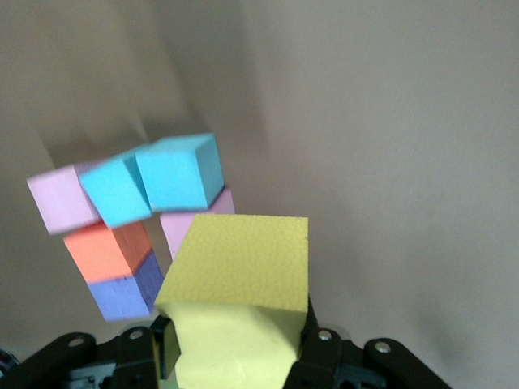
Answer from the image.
Using the wrist camera's axes, express the position of the light blue block located at (181, 169) relative to the pink block located at (66, 207) as left/right, up/down and forward/back distances. Measure in m.

Right by 0.130 meters, up by 0.036 meters, back by 0.035 meters.

Would the robot find the light blue block located at (181, 169) narrow enough for its fingers, which open to 0.04 meters? True or false?

False.

Toward the purple block located at (126, 297), does the pink block located at (66, 207) need to move up or down in the image?

Down.

What should the robot do to move the orange block located at (107, 254) to where the pink block located at (66, 207) is? Give the distances along the camera's left/right, up/down and forward/back. Measure in m.

Left by 0.032 meters, up by 0.054 meters, back by 0.023 meters.

Which way sideways should the purple block located at (126, 297) move so that it sits halfway across the photo horizontally?

Right.

